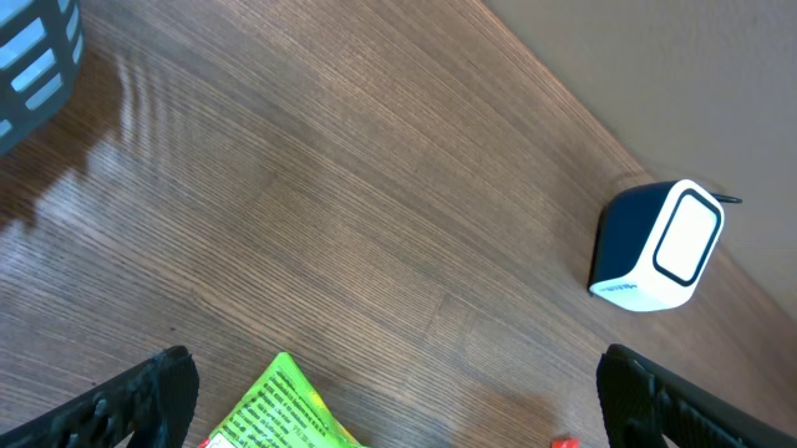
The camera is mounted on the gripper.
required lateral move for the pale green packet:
left
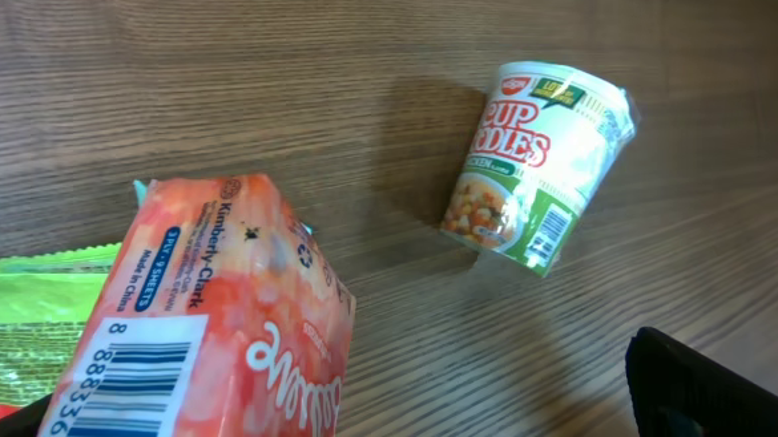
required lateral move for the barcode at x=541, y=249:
right
